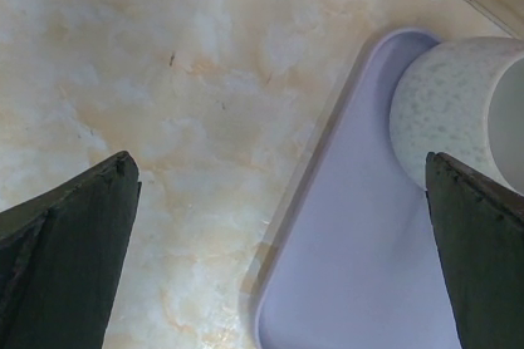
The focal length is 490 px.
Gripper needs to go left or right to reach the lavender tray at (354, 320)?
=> right
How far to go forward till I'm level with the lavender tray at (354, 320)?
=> 0.4 inches
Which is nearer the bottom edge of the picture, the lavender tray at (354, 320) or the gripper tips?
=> the lavender tray at (354, 320)
